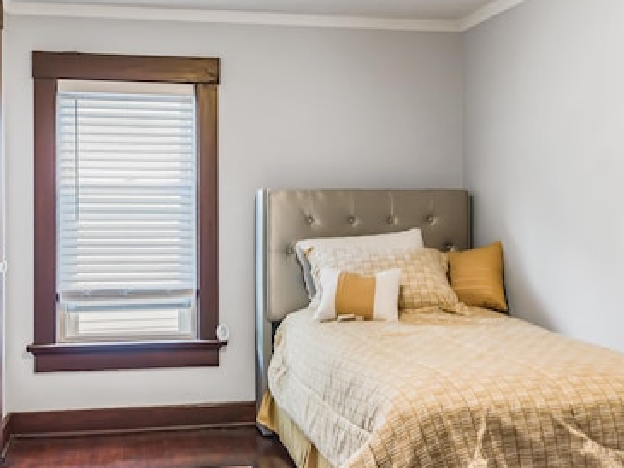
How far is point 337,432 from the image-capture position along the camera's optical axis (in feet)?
9.05

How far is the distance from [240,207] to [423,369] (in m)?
2.04

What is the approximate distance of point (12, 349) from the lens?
4.11 m

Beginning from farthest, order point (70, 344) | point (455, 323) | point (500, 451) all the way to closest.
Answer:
point (70, 344) > point (455, 323) > point (500, 451)

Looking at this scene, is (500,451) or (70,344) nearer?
(500,451)

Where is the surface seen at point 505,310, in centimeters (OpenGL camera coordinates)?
(98, -39, -401)

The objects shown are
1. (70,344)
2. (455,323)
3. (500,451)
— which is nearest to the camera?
(500,451)

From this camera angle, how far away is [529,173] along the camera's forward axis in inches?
154

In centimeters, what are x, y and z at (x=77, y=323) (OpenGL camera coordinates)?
(-130, -50, -426)

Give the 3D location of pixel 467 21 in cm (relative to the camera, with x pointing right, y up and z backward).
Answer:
(90, 123, -454)

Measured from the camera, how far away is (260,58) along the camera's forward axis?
4.39m

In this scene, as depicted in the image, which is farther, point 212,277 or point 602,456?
point 212,277

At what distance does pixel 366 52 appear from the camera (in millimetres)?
4531

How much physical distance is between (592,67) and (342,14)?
60.7 inches

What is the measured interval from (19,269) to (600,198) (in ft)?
9.57

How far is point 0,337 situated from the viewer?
389 centimetres

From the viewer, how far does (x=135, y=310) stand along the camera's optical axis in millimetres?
4315

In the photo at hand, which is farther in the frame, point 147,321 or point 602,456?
point 147,321

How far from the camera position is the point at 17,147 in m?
4.10

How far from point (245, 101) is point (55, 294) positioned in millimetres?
1493

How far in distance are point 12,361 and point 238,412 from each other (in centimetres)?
126

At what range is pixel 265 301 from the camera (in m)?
4.20

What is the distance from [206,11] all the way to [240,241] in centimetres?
129
